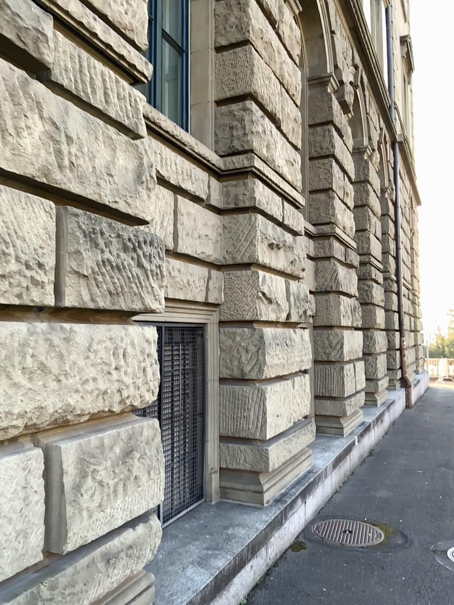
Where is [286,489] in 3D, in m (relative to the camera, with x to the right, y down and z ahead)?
(0.56, 1.80, 4.67)

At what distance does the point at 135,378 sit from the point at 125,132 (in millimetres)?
1321

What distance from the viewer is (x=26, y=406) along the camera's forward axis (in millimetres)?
1906

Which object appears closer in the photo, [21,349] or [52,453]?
[21,349]

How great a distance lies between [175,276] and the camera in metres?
3.81

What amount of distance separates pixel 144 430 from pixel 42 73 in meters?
1.75

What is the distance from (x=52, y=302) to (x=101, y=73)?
128 cm

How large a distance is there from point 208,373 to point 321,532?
171 cm

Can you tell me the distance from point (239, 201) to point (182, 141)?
0.80 meters

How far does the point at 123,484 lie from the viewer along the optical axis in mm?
2396

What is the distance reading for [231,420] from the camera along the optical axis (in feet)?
14.4

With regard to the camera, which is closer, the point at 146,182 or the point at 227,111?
the point at 146,182

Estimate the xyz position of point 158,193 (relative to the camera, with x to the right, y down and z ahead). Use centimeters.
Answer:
(-48, -73, 360)

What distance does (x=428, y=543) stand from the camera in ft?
13.8

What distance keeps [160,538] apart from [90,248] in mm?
2162

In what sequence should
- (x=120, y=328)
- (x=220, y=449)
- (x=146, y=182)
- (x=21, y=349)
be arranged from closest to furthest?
(x=21, y=349) < (x=120, y=328) < (x=146, y=182) < (x=220, y=449)

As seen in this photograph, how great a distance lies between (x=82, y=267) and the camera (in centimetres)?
220

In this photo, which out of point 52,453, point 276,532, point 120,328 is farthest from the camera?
point 276,532

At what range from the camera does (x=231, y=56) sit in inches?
180

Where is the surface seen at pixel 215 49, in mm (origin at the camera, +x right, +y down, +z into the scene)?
(-99, -2245, 4582)

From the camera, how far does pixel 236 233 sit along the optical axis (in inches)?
177

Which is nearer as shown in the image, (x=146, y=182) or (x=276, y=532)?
(x=146, y=182)

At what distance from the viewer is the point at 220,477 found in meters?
4.38
